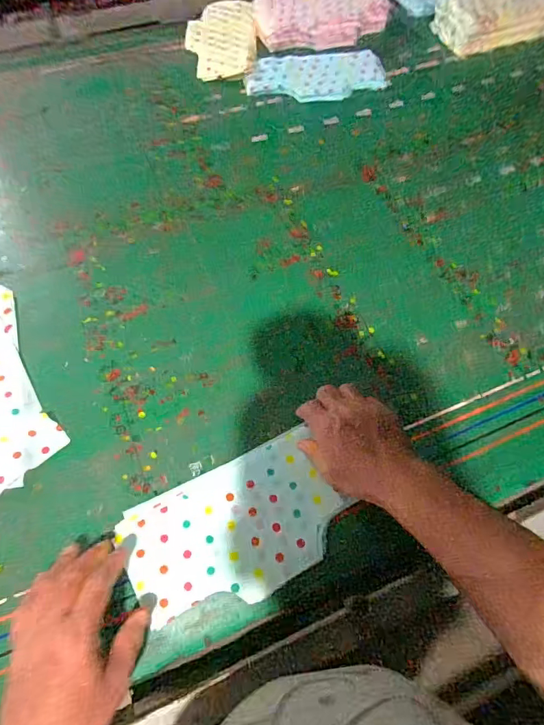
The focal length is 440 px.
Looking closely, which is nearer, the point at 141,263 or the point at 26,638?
the point at 26,638

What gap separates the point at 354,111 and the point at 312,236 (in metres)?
0.372

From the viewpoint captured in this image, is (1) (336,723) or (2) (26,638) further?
(2) (26,638)

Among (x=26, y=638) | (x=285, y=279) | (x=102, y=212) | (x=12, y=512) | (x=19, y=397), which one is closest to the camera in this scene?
(x=26, y=638)

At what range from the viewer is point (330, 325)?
65.8cm

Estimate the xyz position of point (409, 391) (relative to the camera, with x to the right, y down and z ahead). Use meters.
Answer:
(0.185, 0.039, 0.596)

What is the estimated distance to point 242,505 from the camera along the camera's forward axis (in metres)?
0.513

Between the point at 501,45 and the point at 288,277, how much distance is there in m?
0.925

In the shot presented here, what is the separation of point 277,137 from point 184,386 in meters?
0.566

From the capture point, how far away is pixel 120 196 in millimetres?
770

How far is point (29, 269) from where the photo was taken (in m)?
0.685

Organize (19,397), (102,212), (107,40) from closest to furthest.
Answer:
1. (19,397)
2. (102,212)
3. (107,40)

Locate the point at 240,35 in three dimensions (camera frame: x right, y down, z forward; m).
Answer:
(-0.072, -0.739, 1.003)

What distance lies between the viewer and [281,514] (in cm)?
51.0

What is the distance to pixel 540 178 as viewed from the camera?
0.832 m

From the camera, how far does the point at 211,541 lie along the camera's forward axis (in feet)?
1.618

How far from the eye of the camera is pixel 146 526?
49.8 centimetres

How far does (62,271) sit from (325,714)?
0.647 m

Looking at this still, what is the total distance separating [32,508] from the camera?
0.515m

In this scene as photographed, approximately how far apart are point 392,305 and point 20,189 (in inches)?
26.49

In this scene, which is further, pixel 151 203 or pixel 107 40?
pixel 107 40

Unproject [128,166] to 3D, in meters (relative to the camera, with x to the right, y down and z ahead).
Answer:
(-0.262, -0.358, 0.810)

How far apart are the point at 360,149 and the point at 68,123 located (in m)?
0.573
